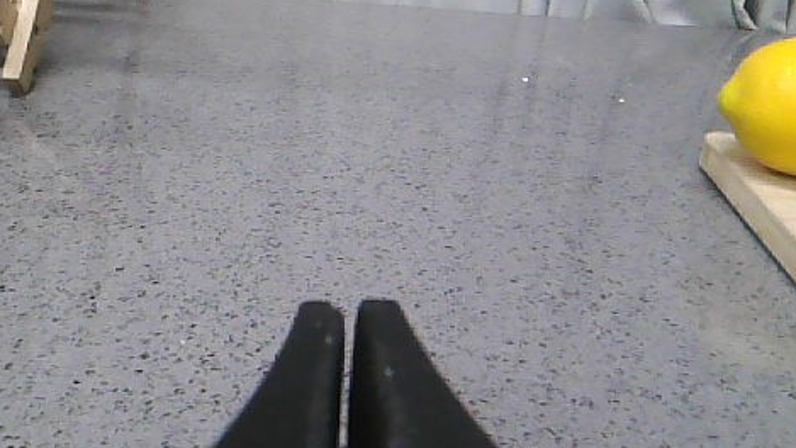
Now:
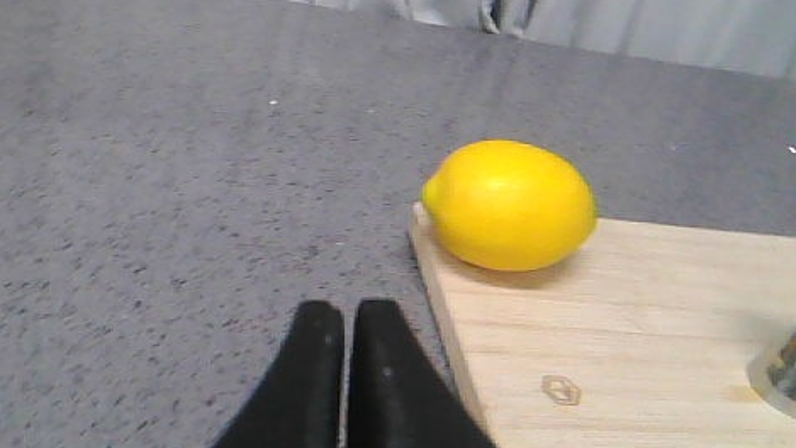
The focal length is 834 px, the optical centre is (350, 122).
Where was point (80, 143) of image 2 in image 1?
[343, 108]
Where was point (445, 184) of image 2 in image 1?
[748, 79]
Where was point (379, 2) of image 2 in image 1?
[618, 7]
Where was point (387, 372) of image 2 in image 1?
on the gripper
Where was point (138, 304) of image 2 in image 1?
[422, 215]
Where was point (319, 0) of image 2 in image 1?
[554, 11]
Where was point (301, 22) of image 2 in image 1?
[537, 27]
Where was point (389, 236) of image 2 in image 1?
[673, 180]
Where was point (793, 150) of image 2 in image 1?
out of view
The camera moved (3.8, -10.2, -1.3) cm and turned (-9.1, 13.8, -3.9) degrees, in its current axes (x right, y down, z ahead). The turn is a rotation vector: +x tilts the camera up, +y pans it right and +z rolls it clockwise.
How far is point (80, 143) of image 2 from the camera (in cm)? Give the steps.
Same point in image 1: (343, 108)
Lens distortion: small
Corrected for the turn = (343, 108) rotated by (9.1, -13.8, 3.9) degrees = (141, -37)
Parallax in y = -37 - 143 = -180 px
Pixels from centre = -37 - 122 = -159 px
Depth = (focal length · move down - pixels from centre · move ahead) / parallax = (834 · (-10.2) - (-159) · (-1.3)) / (-180) = (-8506.8 - 206.7) / (-180) = -8713.5 / (-180) = 48.4 cm
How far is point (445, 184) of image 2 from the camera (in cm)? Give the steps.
Same point in image 1: (748, 79)
Lens distortion: small
Corrected for the turn = (748, 79) rotated by (9.1, -13.8, 3.9) degrees = (534, -28)
Parallax in y = -28 - 184 = -212 px
Pixels from centre = -28 - 122 = -150 px
Depth = (focal length · move down - pixels from centre · move ahead) / parallax = (834 · (-10.2) - (-150) · (-1.3)) / (-212) = (-8506.8 - 195) / (-212) = -8701.8 / (-212) = 41.0 cm
